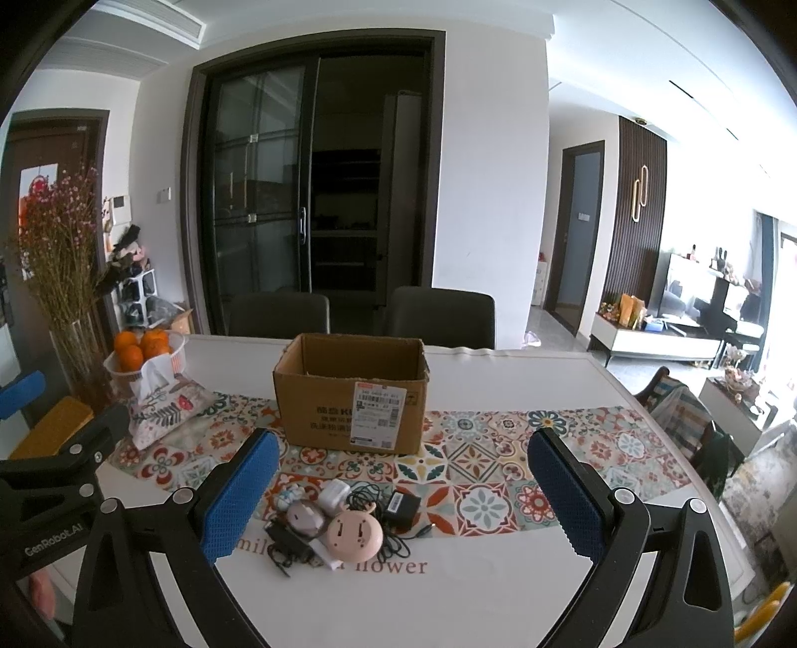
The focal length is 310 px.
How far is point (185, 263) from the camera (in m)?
1.591
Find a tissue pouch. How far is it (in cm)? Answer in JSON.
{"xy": [164, 409], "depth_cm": 45.9}
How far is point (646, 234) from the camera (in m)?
2.120
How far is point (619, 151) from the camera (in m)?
1.840
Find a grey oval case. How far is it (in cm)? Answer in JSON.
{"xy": [303, 515], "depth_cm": 34.6}
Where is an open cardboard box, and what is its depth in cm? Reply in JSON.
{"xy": [351, 395], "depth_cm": 43.9}
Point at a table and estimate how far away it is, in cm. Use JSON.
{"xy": [499, 572], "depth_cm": 30.1}
